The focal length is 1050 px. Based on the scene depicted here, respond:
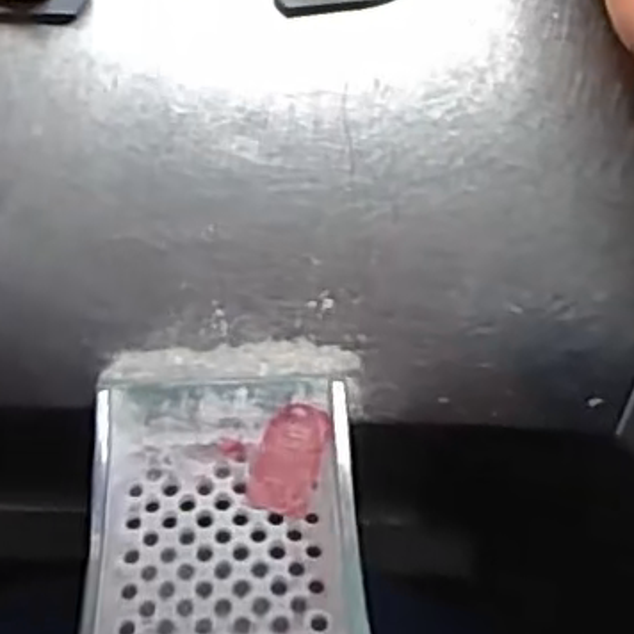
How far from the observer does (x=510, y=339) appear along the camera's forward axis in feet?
1.079

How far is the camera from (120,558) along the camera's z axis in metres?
0.294

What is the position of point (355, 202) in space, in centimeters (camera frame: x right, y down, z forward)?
(1.1, -3.5, 31.5)

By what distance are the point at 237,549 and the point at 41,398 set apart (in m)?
0.077

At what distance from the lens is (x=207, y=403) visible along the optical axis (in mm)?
317

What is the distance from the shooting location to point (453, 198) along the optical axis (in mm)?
318

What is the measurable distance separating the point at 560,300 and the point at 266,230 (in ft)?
0.302

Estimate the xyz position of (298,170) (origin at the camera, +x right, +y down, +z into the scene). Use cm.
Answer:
(-0.6, -4.4, 31.1)

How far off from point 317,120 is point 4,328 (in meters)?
0.114

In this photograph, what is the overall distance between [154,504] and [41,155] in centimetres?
10.7

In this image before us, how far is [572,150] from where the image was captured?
317mm

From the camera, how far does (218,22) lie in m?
0.367

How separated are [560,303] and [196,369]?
0.112 m

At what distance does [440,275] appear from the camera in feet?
1.057

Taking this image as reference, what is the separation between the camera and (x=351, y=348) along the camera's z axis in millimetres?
325

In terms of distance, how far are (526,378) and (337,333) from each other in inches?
2.37

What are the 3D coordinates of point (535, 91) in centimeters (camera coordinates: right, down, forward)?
(6.5, -6.8, 31.3)

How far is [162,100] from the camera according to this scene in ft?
1.001
